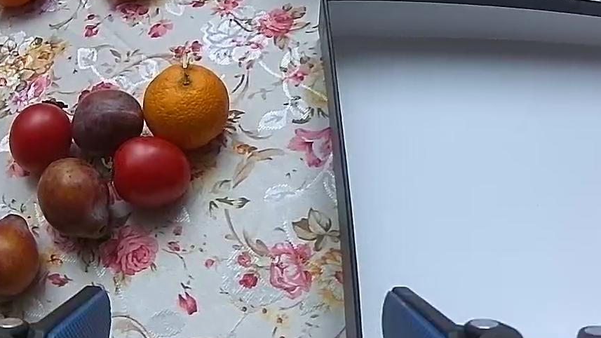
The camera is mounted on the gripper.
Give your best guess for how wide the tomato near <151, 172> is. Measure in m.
0.037 m

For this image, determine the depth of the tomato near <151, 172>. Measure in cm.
23.5 cm

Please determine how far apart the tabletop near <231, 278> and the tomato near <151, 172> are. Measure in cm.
6.0 cm

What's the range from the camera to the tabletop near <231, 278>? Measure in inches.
9.4 in

